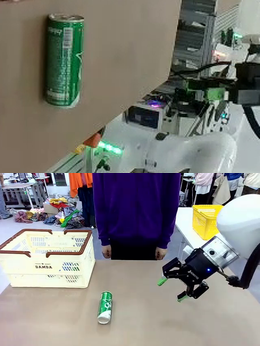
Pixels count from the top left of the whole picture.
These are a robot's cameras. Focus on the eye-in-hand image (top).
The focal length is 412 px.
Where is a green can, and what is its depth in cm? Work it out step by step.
Pixel: (63, 59)
Endpoints: (44, 60), (80, 62)
Span in pixels = √((80 − 44)² + (62 − 60)²) = 36 px
Actual span ≈ 5.4 cm
Depth = focal length × actual span / span in pixels = 412 × 5.4 / 36 = 61.8 cm
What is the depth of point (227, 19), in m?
3.14
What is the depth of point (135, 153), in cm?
114.1
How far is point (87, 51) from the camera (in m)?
0.70
